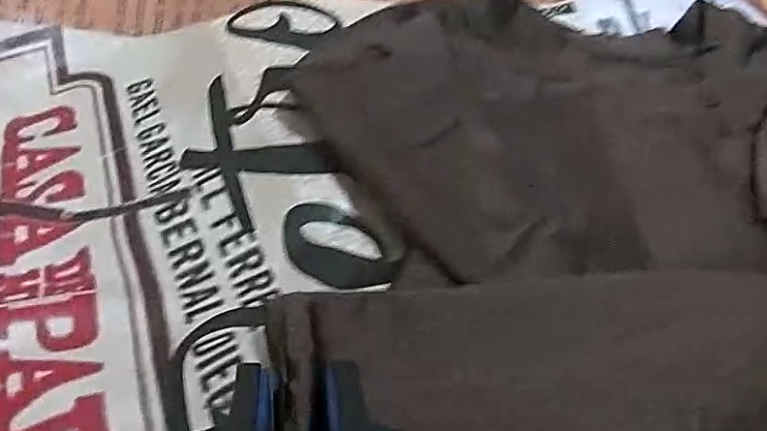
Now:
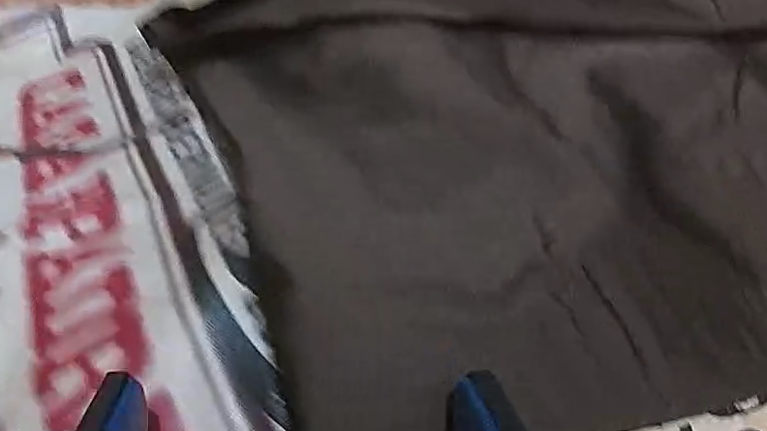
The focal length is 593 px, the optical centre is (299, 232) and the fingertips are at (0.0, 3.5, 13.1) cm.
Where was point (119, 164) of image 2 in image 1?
[103, 239]
